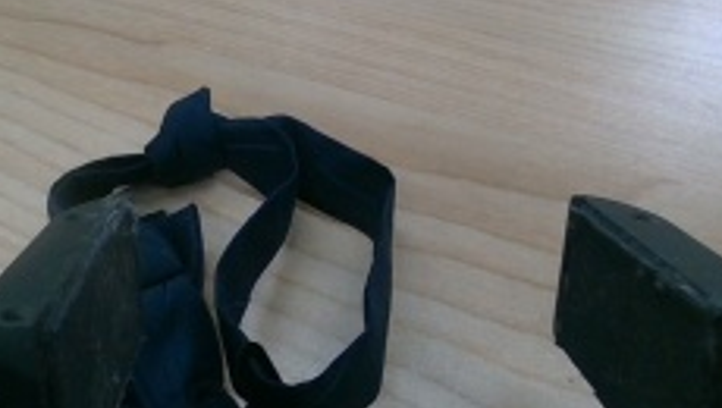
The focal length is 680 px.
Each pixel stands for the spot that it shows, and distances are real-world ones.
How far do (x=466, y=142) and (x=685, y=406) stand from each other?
9.7cm

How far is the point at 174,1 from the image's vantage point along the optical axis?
0.671 ft

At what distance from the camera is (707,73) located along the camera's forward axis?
176mm

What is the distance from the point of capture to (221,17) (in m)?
0.199

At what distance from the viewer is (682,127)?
166 millimetres

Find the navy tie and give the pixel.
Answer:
[262, 167]

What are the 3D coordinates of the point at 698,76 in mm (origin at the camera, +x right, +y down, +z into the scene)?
(82, -31, 175)

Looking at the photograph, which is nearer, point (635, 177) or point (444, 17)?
point (635, 177)

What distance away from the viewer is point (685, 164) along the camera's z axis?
0.523ft

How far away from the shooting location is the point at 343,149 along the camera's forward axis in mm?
145

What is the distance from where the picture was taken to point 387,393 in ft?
0.425

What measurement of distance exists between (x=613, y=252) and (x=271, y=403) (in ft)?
0.169

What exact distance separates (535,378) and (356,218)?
5.0cm

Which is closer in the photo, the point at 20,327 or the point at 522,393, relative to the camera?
the point at 20,327

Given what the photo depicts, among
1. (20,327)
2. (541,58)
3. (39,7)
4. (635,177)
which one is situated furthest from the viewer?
(39,7)

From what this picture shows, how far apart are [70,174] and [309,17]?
0.082m

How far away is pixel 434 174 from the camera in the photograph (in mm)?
161

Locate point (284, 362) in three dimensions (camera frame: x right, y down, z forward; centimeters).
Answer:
(-1.5, 3.1, 13.1)
